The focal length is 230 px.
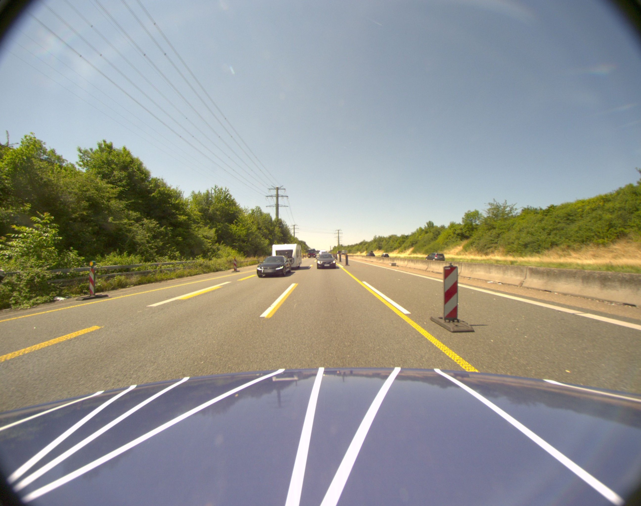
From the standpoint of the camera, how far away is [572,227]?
27599 millimetres

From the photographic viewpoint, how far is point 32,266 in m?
9.08

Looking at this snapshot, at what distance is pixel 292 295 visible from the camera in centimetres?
883

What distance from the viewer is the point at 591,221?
25.9 m

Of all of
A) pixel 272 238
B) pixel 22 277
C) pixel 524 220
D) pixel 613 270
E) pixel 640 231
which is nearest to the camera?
pixel 22 277

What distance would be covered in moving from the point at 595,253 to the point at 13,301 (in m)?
42.8

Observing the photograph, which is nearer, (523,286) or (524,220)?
(523,286)

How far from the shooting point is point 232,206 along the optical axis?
44.9 m

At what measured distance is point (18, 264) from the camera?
9.17m

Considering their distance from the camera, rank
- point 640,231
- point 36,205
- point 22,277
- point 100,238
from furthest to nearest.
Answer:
point 640,231 > point 100,238 > point 36,205 > point 22,277

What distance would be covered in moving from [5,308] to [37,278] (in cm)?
144

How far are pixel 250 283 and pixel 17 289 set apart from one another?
831 cm

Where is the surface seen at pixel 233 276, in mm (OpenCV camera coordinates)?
(-6725, 1627, 17198)

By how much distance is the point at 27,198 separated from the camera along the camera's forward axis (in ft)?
39.5

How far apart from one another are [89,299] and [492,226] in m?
55.1

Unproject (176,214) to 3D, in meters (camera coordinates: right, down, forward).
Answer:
(-15.56, -4.39, 24.19)

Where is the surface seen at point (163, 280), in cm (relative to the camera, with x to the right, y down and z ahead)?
(-1051, 164, 1495)

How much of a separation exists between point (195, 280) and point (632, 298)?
18949 millimetres

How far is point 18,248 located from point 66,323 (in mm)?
7062

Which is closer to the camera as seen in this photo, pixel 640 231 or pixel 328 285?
pixel 328 285

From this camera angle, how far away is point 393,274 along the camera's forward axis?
15159 mm

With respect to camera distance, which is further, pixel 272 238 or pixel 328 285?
pixel 272 238

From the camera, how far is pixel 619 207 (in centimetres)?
2473
